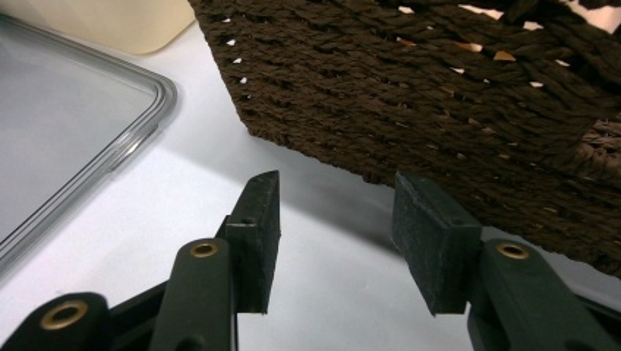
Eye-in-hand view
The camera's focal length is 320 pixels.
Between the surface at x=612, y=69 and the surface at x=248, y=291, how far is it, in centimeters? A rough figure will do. Approximately 10 centimeters
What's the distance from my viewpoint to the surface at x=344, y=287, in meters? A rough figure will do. Approximately 0.14 meters
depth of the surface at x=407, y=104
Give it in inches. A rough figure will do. Approximately 5 inches
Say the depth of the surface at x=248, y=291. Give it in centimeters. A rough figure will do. Approximately 7 centimeters
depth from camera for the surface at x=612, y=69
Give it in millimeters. Approximately 73 millimeters
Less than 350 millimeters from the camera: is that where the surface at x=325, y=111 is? Yes
